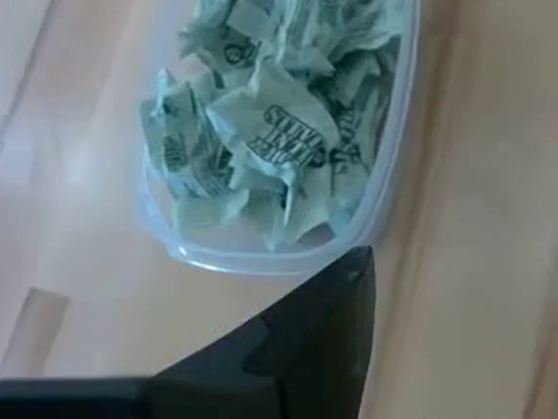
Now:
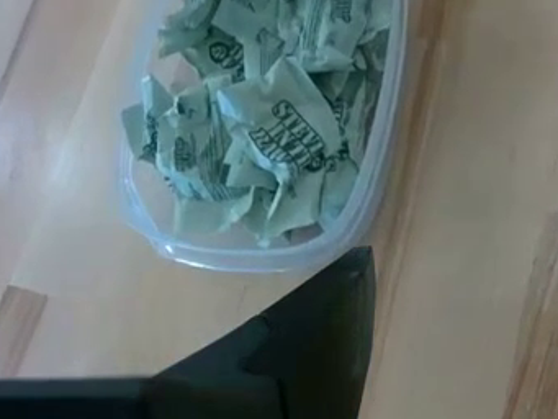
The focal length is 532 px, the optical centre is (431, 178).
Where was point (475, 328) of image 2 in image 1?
[494, 325]
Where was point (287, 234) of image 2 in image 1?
[301, 238]
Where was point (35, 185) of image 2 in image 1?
[54, 188]
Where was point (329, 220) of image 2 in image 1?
[341, 223]
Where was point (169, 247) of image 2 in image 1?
[183, 250]
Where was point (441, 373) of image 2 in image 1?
[460, 371]
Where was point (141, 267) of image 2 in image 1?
[160, 268]
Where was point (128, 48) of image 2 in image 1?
[143, 50]
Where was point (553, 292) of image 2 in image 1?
out of view
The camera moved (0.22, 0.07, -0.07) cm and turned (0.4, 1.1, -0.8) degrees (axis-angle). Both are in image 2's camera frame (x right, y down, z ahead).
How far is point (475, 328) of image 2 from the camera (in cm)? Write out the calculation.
Same point in image 1: (494, 325)
Lens distortion: small
With the camera's turn undone = (494, 325) rotated by (-0.4, -1.1, 0.8) degrees = (482, 329)
Parallax in x = 482 - 475 = 7 px, too small to triangulate
Depth ≈ 19.4 cm
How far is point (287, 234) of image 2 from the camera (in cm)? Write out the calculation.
Same point in image 1: (301, 238)
Lens distortion: small
With the camera's turn undone = (301, 238) rotated by (-0.4, -1.1, 0.8) degrees = (289, 240)
Parallax in y = 240 - 234 = 6 px, too small to triangulate
Depth ≈ 18.6 cm
